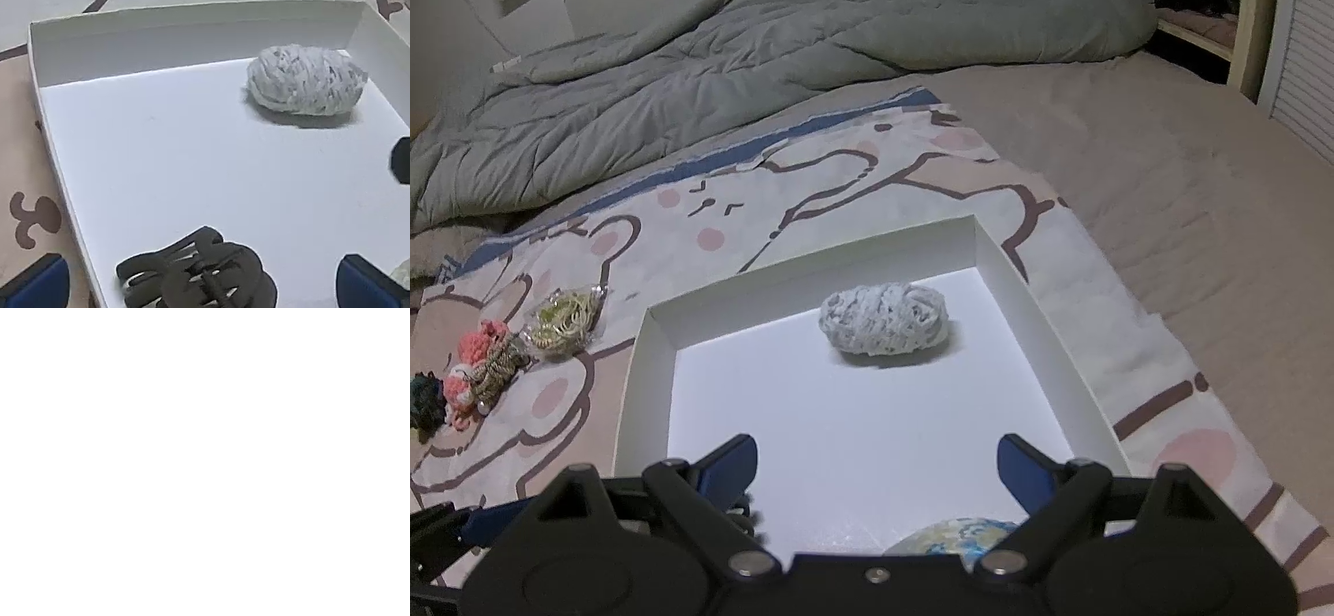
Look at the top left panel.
The white open box at 204,28 is at a depth of 34.4 centimeters.
The width of the grey-white knitted scrunchie at 305,79 is 4.7 centimeters.
Between the grey-white knitted scrunchie at 305,79 and the white open box at 204,28, the distance is 7.8 centimeters.
